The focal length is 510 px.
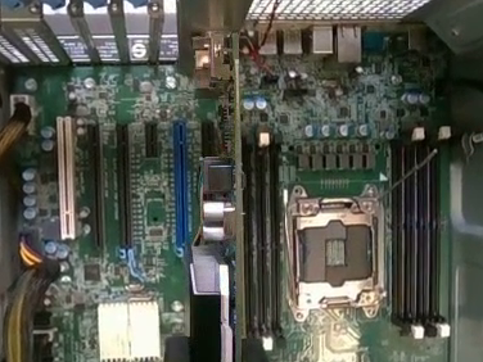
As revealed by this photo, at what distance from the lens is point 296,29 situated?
1.185 feet

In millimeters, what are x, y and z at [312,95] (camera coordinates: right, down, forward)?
(51, -63, 385)

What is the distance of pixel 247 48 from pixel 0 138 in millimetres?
176

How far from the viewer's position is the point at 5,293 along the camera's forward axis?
0.328 meters

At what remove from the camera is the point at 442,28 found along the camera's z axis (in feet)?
1.124

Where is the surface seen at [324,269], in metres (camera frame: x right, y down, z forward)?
(0.061, 0.066, 0.388)

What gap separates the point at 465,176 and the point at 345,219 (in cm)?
9.5

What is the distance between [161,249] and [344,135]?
0.158 meters

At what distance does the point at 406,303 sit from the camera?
401mm

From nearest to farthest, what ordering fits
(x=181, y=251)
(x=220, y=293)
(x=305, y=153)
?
(x=220, y=293), (x=181, y=251), (x=305, y=153)

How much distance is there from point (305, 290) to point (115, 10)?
9.46 inches

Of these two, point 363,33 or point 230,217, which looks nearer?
point 230,217

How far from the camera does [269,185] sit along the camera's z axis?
1.239ft

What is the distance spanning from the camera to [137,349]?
358 millimetres

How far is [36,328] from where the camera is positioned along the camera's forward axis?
0.345m

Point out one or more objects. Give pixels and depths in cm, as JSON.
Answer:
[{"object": "gpu", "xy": [212, 301], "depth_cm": 14.6}]

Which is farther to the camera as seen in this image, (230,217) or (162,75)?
(162,75)

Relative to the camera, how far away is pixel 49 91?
34.9 cm
